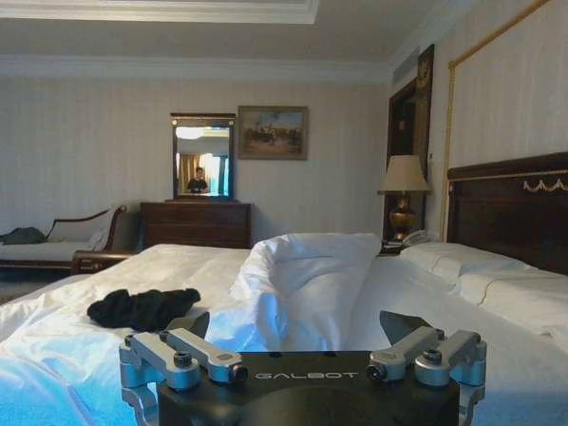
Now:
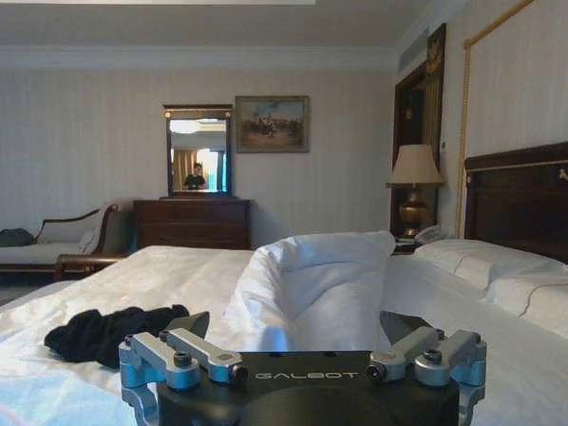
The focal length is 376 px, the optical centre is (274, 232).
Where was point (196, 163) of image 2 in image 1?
[198, 167]
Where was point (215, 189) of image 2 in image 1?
[216, 193]
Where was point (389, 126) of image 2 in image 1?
[383, 137]
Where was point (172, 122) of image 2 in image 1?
[178, 128]
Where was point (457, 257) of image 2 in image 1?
[435, 257]
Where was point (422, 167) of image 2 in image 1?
[410, 176]
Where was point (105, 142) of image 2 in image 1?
[114, 146]
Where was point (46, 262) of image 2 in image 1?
[59, 259]
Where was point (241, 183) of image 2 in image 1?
[242, 187]
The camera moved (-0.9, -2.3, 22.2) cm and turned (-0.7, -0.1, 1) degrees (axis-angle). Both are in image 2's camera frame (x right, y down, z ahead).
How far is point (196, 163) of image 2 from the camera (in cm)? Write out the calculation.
Match in image 1: (198, 167)
Lens distortion: small
With the camera's turn undone = (198, 167) rotated by (0.7, 0.1, -1) degrees = (197, 164)
Disparity in x = 197 - 196 = 1 px, too small to triangulate
Depth: about 410.5 cm
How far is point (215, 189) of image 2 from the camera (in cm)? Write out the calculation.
Match in image 1: (216, 193)
Lens distortion: small
With the camera's turn undone = (216, 193) rotated by (0.7, 0.1, -1) degrees = (216, 189)
Disparity in x = 216 - 215 = 1 px, too small to triangulate
Depth: about 414.4 cm
